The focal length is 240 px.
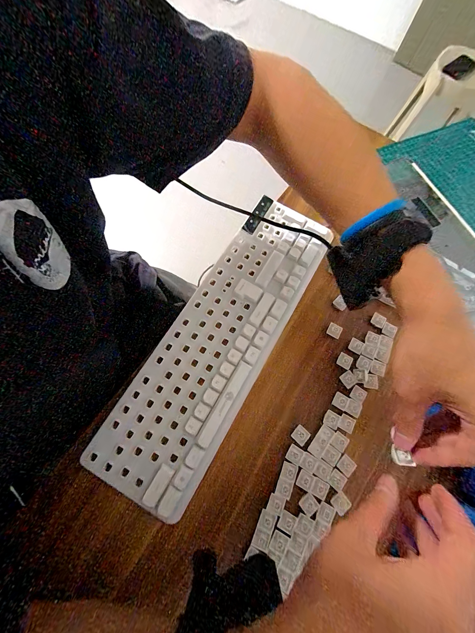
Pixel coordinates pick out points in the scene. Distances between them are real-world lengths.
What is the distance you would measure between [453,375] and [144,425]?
0.299 m

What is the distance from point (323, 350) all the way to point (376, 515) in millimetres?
172

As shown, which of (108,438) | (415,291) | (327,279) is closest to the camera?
(415,291)

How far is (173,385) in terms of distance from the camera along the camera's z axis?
0.288 m

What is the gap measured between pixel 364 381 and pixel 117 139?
1.264 feet

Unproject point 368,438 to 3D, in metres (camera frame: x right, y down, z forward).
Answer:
(0.155, 0.144, 0.284)

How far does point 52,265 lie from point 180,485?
259 millimetres

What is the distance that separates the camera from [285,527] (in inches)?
10.04

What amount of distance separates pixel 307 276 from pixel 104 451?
1.056 feet

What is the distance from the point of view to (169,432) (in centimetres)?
27.3

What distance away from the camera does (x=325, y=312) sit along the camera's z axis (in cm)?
33.1

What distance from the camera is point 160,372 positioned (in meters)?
0.291

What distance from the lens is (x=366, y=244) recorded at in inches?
8.84

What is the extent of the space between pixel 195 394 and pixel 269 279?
17.7 cm

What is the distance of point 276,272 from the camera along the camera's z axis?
0.332 m

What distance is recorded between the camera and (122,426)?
271 mm

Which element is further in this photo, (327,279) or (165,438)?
(327,279)

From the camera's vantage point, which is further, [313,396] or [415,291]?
[313,396]

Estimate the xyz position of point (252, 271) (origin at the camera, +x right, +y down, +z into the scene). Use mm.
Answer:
(21, -62, 337)

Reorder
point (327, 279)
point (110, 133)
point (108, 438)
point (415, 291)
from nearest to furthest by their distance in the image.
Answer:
1. point (415, 291)
2. point (110, 133)
3. point (108, 438)
4. point (327, 279)

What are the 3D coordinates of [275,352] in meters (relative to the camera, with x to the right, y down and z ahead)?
(0.049, 0.047, 0.313)

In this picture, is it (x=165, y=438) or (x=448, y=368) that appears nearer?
(x=448, y=368)

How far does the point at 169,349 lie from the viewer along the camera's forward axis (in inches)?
11.83
